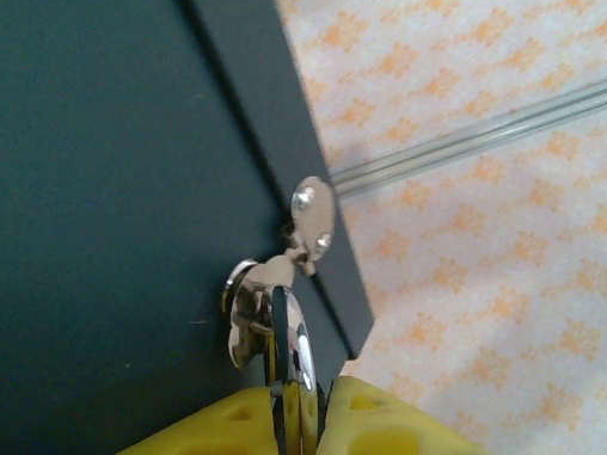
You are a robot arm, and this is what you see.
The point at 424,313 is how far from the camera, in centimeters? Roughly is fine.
Approximately 68 cm.
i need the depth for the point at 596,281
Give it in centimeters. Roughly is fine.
That's 65 cm.
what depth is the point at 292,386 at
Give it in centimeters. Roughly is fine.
It's about 8 cm away.
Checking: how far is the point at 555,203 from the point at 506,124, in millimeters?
That's roughly 147 mm.
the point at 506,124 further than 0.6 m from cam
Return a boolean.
True
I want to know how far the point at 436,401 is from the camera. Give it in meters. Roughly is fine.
Roughly 0.63 m from the viewpoint.
